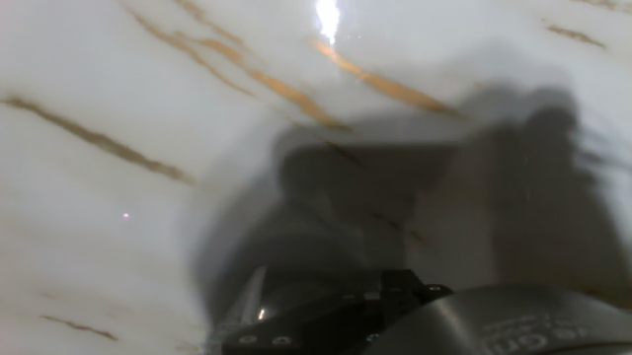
depth from camera for the point at [364, 202]
[inches] Return JSON.
Answer:
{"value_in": 8.3}
How much distance lies between the point at [541, 108] and the point at [174, 266], point to point? [inches] Return JSON.
Answer:
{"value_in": 7.4}
Where along the depth axis is the point at [499, 186], counting from the camera? [inches] Return JSON.
Answer:
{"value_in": 8.3}
I'd like to know the distance between the point at [114, 65] and the point at [364, 202]. [inches] Return JSON.
Answer:
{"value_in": 5.0}
What's the camera's distance to the point at [50, 99]? [inches] Return JSON.
Answer:
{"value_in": 7.8}
